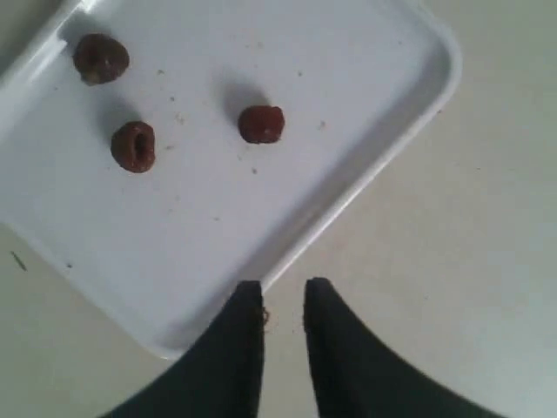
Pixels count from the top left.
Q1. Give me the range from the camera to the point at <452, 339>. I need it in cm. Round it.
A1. ~27 centimeters

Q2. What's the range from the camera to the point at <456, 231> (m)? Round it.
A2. ~0.26 meters

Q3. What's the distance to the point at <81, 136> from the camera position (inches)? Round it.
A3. ~10 inches

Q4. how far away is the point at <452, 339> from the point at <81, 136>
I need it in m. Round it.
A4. ~0.26 meters

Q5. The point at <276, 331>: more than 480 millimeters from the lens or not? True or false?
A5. false

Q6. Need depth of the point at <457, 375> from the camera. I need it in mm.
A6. ~269 millimeters

